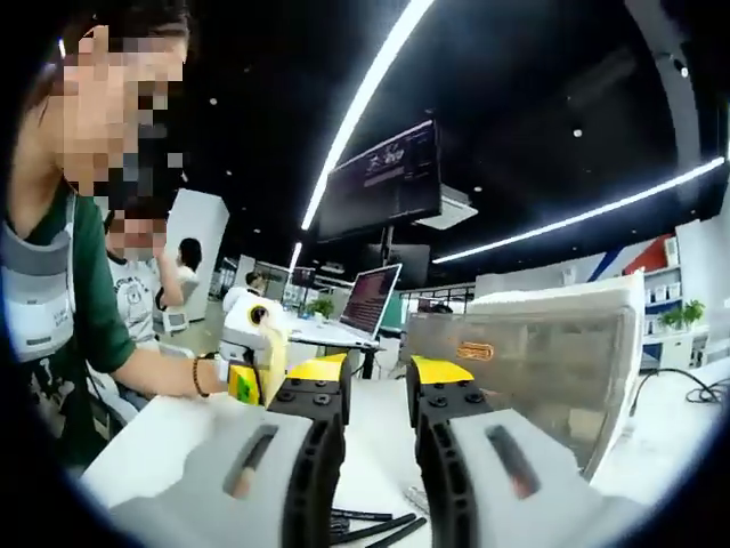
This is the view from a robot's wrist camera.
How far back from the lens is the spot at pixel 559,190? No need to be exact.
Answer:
260 cm
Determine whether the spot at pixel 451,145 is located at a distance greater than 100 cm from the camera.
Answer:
Yes
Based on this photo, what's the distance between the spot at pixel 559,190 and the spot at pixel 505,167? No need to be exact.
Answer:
99 cm
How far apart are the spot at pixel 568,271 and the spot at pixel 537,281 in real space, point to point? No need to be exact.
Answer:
78 cm
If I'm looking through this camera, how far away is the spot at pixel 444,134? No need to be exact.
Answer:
235 cm
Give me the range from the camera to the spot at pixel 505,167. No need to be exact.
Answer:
257 cm
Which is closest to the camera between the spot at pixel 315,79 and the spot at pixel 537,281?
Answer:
The spot at pixel 315,79
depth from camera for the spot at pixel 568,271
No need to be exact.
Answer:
388 cm
